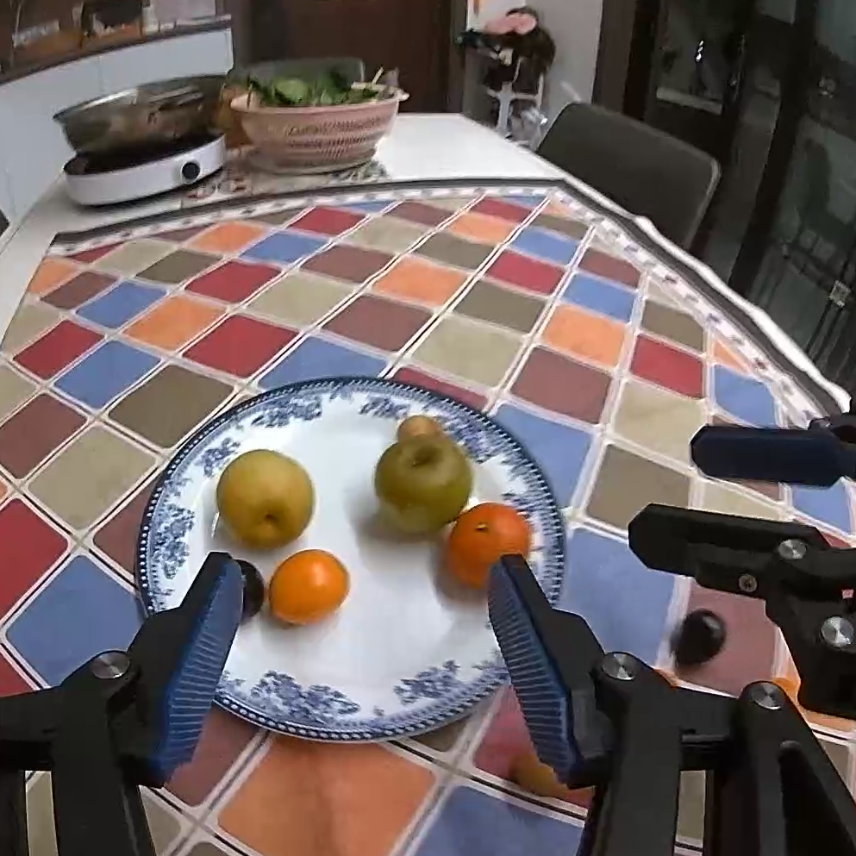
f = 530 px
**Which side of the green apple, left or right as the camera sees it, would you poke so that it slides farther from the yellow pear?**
Left

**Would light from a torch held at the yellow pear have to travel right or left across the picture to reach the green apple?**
Right

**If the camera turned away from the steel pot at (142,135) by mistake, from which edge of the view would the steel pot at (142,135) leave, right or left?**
Left

